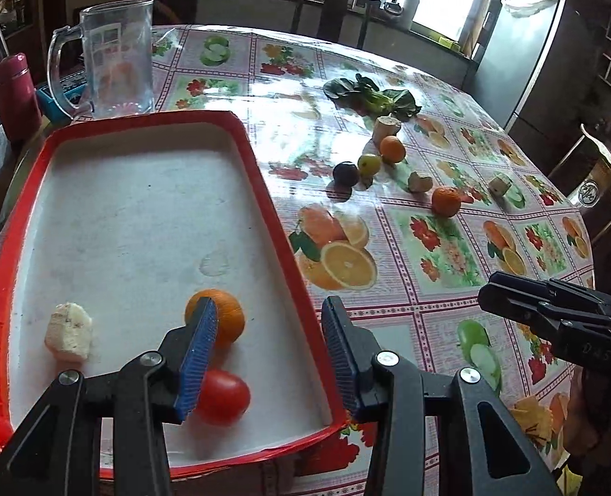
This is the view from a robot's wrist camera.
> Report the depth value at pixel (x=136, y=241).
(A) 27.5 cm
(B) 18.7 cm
B
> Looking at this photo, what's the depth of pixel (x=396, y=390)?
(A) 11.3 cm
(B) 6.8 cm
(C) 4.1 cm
B
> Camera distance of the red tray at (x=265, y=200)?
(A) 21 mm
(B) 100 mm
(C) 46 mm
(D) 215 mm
D
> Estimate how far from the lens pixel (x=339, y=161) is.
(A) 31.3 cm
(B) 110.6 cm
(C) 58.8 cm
A
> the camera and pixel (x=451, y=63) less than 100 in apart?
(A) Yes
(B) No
A
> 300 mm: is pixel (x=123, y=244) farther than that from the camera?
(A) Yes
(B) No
B
